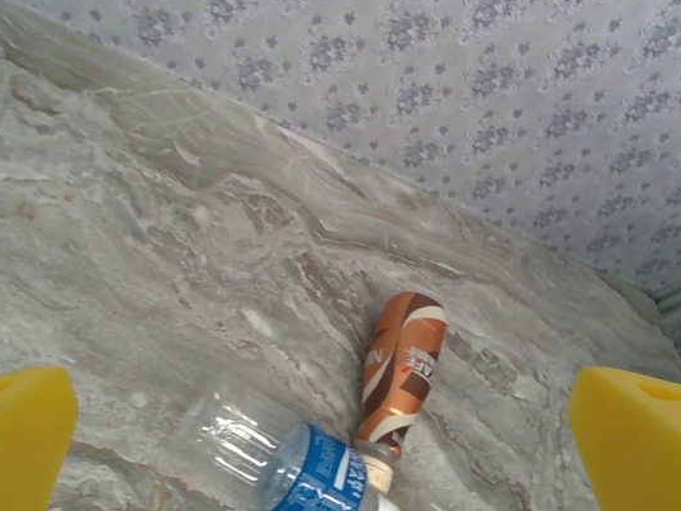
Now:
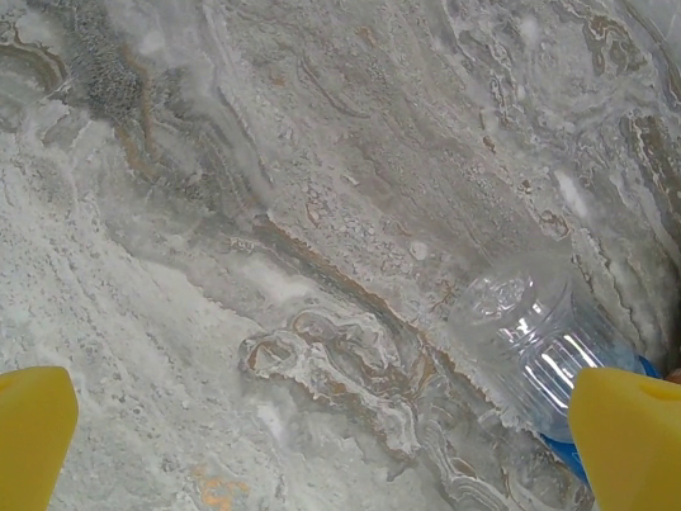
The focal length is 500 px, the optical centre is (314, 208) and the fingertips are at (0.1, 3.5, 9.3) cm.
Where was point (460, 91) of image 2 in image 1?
[154, 270]
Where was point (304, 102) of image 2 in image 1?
[18, 309]
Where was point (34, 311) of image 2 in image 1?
out of view
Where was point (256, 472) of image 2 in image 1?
out of view
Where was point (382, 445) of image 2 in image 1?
out of view
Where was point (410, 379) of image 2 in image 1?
[148, 510]
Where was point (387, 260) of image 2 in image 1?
[111, 416]
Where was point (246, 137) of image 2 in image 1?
out of view
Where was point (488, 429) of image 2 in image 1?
out of view
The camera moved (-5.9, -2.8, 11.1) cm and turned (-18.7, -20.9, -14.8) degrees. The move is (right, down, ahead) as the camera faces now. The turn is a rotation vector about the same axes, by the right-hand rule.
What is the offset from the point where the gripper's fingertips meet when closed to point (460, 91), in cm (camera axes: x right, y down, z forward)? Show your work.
In image 1: (154, 270)
Lens distortion: small
Without the rotation = (154, 270) rotated by (18.7, 20.9, 14.8) degrees = (351, 87)
Disparity in x = 351 − 460 = -109 px
Pixels from centre = 351 − 314 = 37 px
Depth = (focal length × move right − pixels from centre × move ahead) / disparity = (500 × (-5.9) − 37 × 11.1) / (-109) = (-2950 − 410.7) / (-109) = -3360.7 / (-109) = 30.8 cm
Right of the camera = (x − centre x) × depth / focal length = (460 − 314) × 30.8 / 500 = 9.0 cm
Down from the camera = (y − centre y) × depth / focal length = (91 − 208) × 30.8 / 500 = -7.2 cm
Offset = (right, down, depth) − fingertips = (9.0, -7.2, 30.8) − (0.1, 3.5, 9.3) = (8.9, -10.7, 21.5) cm
Between the fingers? no
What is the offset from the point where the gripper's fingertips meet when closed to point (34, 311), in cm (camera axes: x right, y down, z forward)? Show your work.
In image 1: out of view, so can't triangulate
Depth by eye ≈ 21.5 cm
Right of the camera ≈ -12.2 cm
Down from the camera ≈ 4.5 cm
Offset = (right, down, depth) − fingertips = (-12.2, 4.5, 21.5) − (0.1, 3.5, 9.3) = (-12.3, 1.0, 12.2) cm
Between the fingers? no
